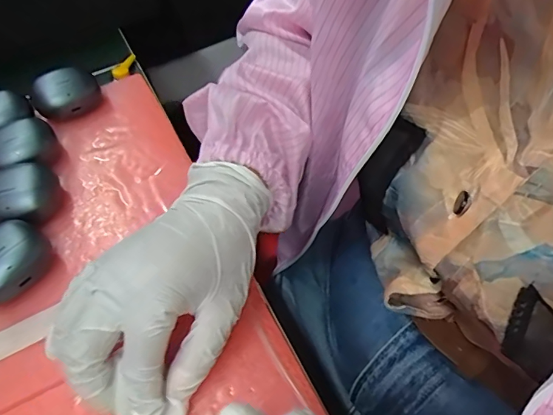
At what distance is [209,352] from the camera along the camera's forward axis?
0.760ft

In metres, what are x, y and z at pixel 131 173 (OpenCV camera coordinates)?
(-0.116, -0.027, 0.348)

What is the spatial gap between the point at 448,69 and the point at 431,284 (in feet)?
0.370

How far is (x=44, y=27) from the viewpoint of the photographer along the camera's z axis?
0.486 metres

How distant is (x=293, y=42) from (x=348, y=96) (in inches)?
2.79

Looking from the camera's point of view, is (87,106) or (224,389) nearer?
(224,389)

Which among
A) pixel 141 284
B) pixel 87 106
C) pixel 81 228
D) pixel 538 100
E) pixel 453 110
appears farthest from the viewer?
pixel 87 106

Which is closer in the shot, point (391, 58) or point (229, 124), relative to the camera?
point (391, 58)

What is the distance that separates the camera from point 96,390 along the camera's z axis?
22.2cm

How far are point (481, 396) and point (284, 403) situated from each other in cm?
12.5

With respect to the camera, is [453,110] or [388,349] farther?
[388,349]

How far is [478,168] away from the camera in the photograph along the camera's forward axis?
189 mm

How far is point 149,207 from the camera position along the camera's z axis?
0.327 metres

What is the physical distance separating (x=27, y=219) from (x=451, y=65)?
28.6cm

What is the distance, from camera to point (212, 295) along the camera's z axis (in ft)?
0.755

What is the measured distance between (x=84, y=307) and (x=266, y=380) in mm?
106

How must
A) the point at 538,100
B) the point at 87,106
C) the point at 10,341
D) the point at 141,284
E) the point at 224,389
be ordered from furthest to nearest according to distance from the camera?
the point at 87,106
the point at 10,341
the point at 224,389
the point at 141,284
the point at 538,100

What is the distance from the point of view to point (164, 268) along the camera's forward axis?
22.1 centimetres

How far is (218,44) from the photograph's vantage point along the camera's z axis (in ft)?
3.296

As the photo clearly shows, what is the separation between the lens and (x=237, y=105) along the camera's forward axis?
27.3cm

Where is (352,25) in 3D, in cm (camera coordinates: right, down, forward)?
(4.4, -10.5, 25.2)

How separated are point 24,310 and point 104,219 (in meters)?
0.079

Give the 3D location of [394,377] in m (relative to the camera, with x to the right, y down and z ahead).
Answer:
(0.080, 0.115, 0.295)
